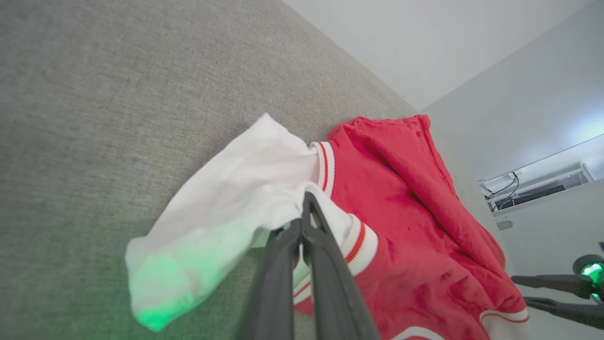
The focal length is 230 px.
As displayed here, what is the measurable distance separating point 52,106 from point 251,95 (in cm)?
10.7

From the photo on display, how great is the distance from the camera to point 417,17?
18.90 inches

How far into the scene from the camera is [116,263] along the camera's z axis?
0.307ft

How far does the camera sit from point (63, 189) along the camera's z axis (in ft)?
0.301

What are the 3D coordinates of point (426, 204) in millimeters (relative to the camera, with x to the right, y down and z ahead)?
(131, 43, 241)

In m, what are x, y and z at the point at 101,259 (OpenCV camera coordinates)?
(-0.080, 0.039, 0.091)

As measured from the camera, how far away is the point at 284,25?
0.826 feet

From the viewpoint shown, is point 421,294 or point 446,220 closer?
point 421,294

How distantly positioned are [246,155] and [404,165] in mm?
163

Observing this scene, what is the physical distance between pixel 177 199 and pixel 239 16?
18.2 cm

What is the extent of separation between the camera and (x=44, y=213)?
8.6 cm

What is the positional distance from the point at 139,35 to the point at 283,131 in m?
0.107

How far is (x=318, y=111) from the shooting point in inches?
8.30

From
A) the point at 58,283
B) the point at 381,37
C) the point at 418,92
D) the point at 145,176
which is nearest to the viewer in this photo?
the point at 58,283

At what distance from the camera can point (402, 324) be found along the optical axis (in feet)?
0.551

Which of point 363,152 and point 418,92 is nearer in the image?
point 363,152

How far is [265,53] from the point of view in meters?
0.205
